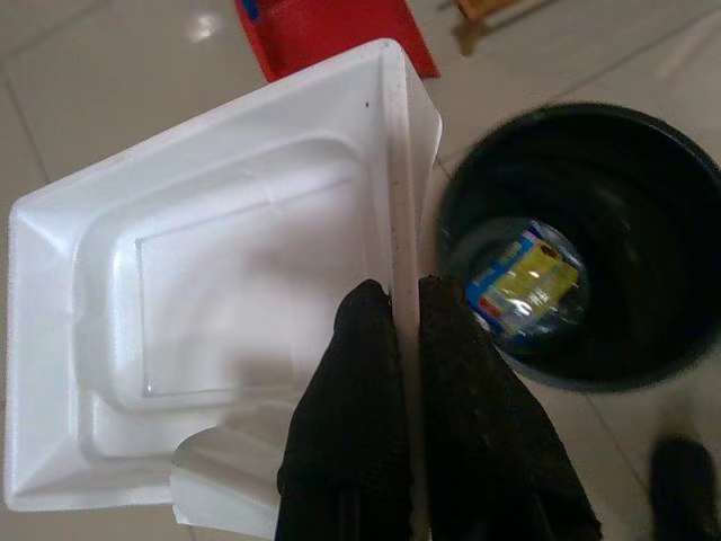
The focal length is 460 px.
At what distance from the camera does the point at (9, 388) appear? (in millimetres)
Looks like 161 mm.
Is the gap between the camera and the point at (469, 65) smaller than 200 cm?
Yes
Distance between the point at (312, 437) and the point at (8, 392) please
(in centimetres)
approx 15.8 cm
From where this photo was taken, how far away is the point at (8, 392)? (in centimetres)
16.1 cm.
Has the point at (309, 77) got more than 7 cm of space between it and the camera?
Yes
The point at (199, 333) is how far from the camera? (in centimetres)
Its depth is about 17.4 cm.
